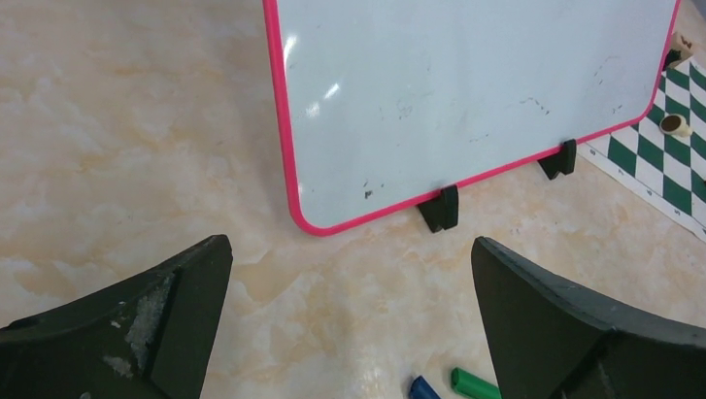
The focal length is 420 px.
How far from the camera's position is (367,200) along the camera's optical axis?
0.269 m

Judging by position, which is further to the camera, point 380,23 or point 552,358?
point 380,23

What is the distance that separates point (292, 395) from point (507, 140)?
23.7 centimetres

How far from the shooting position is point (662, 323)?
0.078m

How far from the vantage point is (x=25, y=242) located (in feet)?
0.711

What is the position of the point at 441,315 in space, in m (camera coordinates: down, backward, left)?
(0.079, -0.288, -0.060)

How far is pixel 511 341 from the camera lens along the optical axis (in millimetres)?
112

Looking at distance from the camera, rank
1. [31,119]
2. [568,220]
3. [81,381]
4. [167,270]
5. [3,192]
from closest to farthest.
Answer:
[81,381], [167,270], [3,192], [31,119], [568,220]

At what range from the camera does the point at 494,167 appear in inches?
12.95

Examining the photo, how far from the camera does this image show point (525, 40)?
0.300 m

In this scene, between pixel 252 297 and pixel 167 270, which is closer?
pixel 167 270

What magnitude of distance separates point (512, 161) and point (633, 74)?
6.95 inches

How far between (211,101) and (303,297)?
0.151 metres

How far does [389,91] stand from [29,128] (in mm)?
213

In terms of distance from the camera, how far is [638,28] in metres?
0.376

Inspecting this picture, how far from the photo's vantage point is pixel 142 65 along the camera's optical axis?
285 mm

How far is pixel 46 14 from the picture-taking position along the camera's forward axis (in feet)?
0.902

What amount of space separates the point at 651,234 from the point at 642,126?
14.7cm

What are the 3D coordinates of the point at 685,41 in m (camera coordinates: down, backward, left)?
(-0.212, -0.557, -0.444)

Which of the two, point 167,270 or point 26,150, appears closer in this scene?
point 167,270

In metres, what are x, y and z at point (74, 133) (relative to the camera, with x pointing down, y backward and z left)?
(-0.040, -0.249, 0.169)

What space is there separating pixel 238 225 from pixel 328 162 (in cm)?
7.2

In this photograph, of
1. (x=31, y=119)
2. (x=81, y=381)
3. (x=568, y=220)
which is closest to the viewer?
(x=81, y=381)
